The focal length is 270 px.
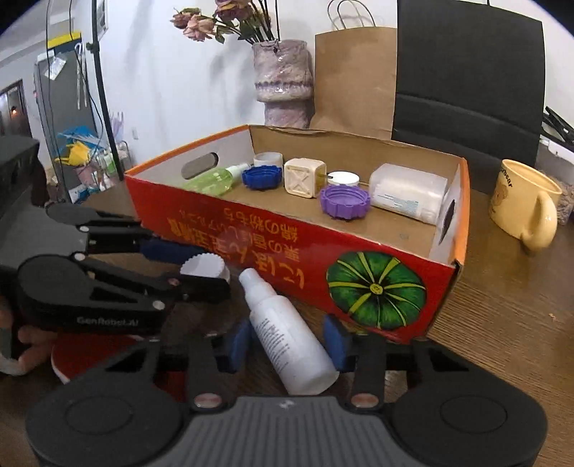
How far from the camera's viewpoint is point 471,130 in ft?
1.003

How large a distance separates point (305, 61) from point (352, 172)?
0.350 meters

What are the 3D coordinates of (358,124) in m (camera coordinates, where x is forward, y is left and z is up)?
(0.461, -0.137, 0.260)

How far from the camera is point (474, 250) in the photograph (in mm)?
227

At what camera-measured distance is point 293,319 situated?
13.3 cm

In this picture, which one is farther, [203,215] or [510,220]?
[510,220]

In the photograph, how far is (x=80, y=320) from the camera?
9.8cm

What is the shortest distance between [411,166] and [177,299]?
0.956 ft

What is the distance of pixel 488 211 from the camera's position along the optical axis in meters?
0.288

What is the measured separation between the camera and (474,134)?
30.6 centimetres

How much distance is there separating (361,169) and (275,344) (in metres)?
0.280

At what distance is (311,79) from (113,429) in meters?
0.651

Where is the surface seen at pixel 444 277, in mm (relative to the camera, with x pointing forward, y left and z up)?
(112, -74, -9)

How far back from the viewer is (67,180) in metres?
1.839

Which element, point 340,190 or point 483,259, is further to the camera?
point 340,190

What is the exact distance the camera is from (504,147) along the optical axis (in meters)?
0.279

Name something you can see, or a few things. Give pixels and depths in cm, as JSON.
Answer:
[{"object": "white spray bottle", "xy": [276, 316], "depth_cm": 13.4}, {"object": "desk", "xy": [502, 305], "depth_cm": 16.9}]
